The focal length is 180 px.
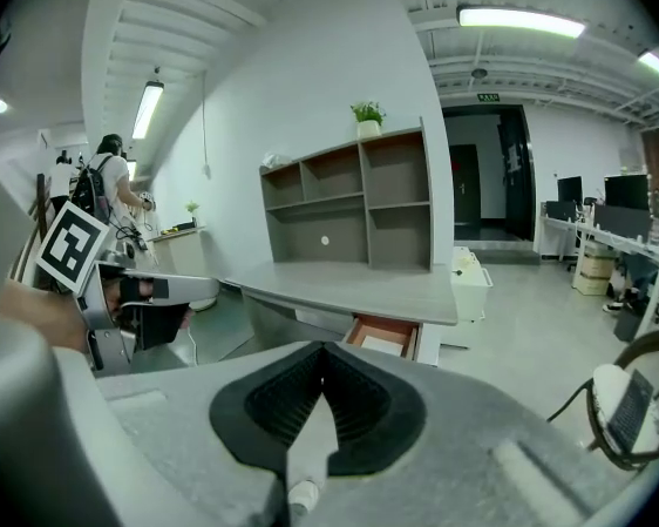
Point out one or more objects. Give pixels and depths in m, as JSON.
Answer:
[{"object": "drawer", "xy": [384, 333], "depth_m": 0.544}]

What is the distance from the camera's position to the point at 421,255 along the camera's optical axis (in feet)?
2.463

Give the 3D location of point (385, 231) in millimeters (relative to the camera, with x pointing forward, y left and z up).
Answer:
(805, -262, 148)

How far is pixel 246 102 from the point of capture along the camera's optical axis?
0.966 metres

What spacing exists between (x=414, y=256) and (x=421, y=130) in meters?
0.518

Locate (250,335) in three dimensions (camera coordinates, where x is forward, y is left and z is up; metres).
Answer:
(1.059, 0.513, -0.468)

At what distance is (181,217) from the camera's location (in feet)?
6.792

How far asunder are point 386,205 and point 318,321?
2.598 feet

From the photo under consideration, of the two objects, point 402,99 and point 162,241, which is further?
point 162,241

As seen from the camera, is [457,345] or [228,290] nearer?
[457,345]

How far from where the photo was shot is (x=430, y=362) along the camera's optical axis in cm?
92.1

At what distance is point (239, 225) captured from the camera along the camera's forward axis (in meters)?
1.360

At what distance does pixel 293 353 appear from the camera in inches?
3.70

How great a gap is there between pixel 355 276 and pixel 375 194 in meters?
0.387

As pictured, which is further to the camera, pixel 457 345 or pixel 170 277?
pixel 457 345

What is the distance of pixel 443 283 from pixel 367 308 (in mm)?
299

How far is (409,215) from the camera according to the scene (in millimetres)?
727

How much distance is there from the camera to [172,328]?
15.8 cm
